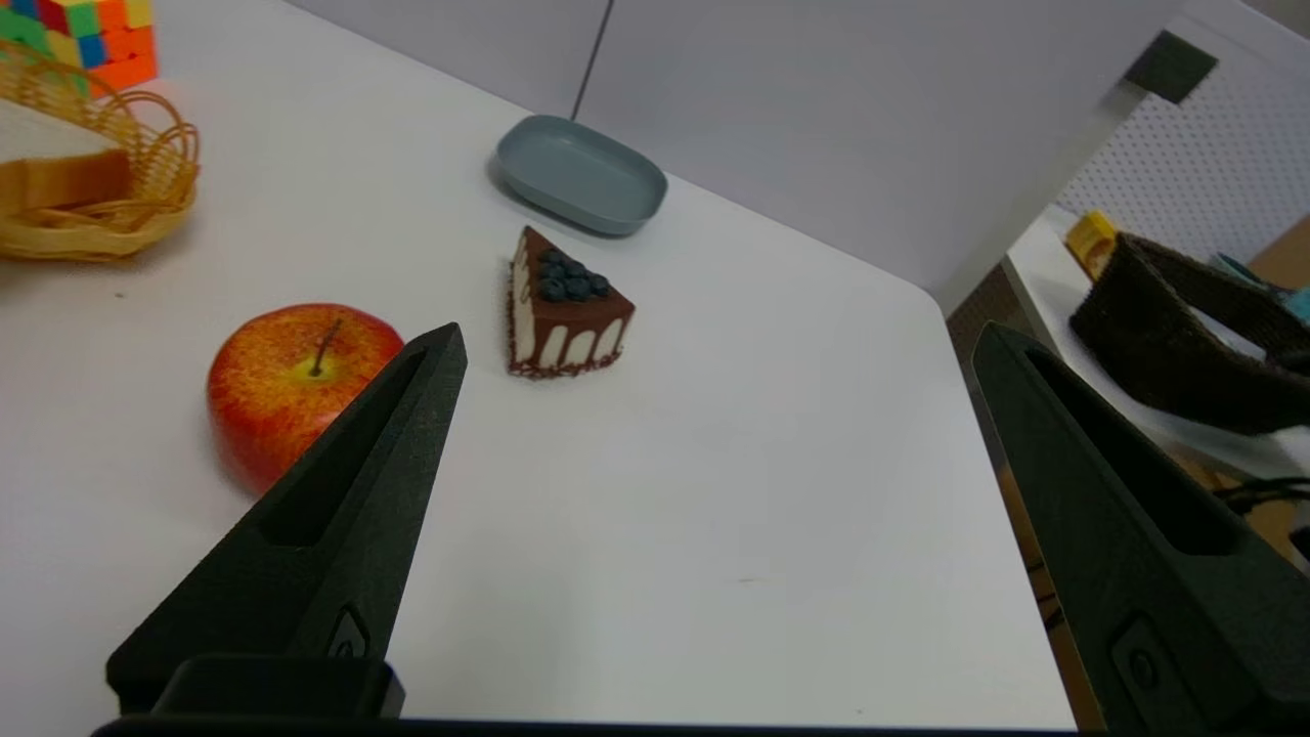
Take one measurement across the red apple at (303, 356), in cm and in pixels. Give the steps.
Actual span ≈ 7.0 cm
Endpoints: (219, 446), (349, 307)
Apparent span = √((349 − 219)² + (446 − 307)²) = 190 px
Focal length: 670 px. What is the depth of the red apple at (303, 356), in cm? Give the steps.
Distance from the camera = focal length × actual span ÷ apparent span = 670 × 7.0 ÷ 190 = 24.7 cm
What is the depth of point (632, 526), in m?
0.339
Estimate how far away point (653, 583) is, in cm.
32.1
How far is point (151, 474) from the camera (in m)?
0.266
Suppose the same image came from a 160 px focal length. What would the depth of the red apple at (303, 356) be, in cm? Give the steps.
Distance from the camera = focal length × actual span ÷ apparent span = 160 × 7.0 ÷ 190 = 5.9 cm
